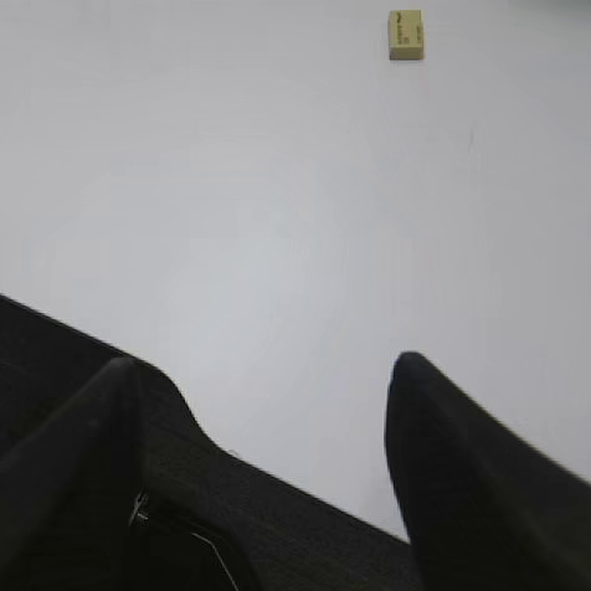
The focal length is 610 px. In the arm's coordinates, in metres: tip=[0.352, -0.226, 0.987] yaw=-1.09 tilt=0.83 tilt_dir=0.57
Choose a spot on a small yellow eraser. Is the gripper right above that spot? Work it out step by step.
Small yellow eraser: at (406, 25)
Spot straight below the gripper: (301, 480)
Error right in the picture ~ 0.079 m
Error up in the picture ~ 0.284 m
Picture right, in the arm's axes = (cos(yaw), sin(yaw)) = (cos(-1.09), sin(-1.09)) = (0.462, -0.887)
Picture up, in the arm's axes = (-sin(yaw), cos(yaw)) = (0.887, 0.462)
Move = error right * picture right + error up * picture up = 0.079 * (0.462, -0.887) + 0.284 * (0.887, 0.462) = (0.288, 0.061) m
Target = tip + move = (0.352, -0.226) + (0.288, 0.061) = (0.640, -0.165) m
Length of the move = sqrt(0.288**2 + 0.061**2) = 0.294 m
Lined up (within 0.02 m)? 0.294 >= 0.02, so no
